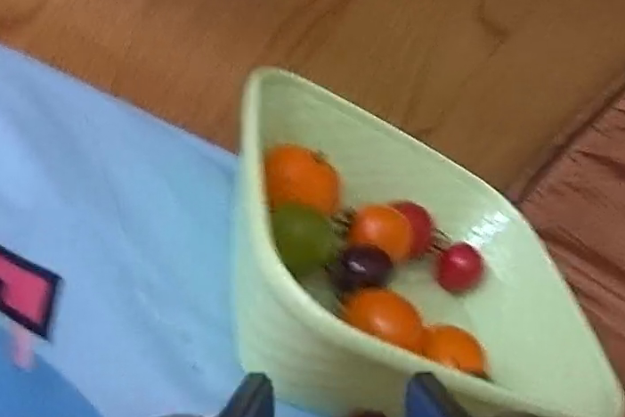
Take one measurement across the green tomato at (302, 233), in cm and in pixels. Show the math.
Actual span ≈ 2.8 cm
Edge pixels: (290, 203), (317, 269)
Apparent span = sqrt((317 - 290)^2 + (269 - 203)^2) = 71 px
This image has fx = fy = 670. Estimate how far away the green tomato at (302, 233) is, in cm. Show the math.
Depth = focal length * actual span / apparent span = 670 * 2.8 / 71 = 26.4 cm
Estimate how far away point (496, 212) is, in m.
0.360
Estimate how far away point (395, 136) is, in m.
0.336
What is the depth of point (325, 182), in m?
0.285
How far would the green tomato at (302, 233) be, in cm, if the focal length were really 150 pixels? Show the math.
Depth = focal length * actual span / apparent span = 150 * 2.8 / 71 = 5.9 cm
